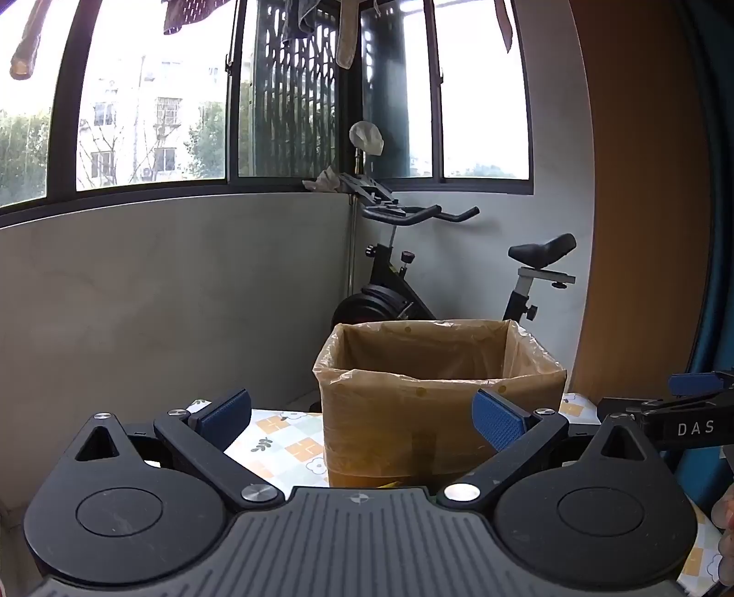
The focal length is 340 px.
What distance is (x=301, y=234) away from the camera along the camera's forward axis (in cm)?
137.2

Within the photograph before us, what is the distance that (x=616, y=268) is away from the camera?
1.940ft

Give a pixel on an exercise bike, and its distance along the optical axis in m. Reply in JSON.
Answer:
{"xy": [391, 281], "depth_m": 1.327}

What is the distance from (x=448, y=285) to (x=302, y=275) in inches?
26.43

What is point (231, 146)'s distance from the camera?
1.262 m

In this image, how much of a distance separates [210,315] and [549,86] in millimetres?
1550

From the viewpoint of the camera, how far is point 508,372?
18.54 inches

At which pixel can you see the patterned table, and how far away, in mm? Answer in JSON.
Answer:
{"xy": [284, 436], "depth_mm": 611}

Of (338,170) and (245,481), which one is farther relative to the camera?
(338,170)

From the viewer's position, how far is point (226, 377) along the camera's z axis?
1.197m

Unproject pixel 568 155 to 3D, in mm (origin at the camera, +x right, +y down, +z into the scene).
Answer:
(759, -545, 1054)

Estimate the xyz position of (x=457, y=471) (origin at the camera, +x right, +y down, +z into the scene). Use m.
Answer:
(0.105, 0.198, 0.349)

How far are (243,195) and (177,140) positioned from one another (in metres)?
0.403

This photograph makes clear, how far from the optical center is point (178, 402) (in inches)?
41.64

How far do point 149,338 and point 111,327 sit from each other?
141mm

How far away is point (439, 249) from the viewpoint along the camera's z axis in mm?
1583

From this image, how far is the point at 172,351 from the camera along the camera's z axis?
1.032 m

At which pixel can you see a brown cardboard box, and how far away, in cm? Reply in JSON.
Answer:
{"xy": [440, 408], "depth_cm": 33.5}

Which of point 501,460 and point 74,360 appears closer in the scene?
point 501,460

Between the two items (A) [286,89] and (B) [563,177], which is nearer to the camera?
(B) [563,177]
